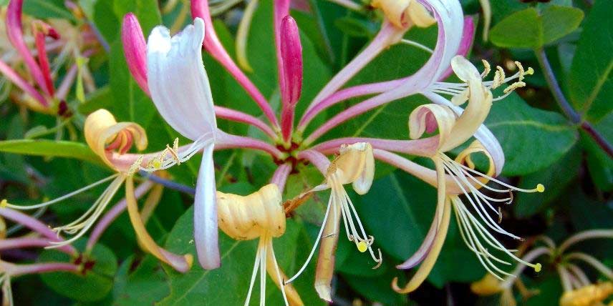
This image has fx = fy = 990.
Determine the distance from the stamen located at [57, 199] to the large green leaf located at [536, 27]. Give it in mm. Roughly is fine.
100mm
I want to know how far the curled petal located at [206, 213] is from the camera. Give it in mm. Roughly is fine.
155mm
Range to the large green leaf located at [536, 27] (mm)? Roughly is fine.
201mm
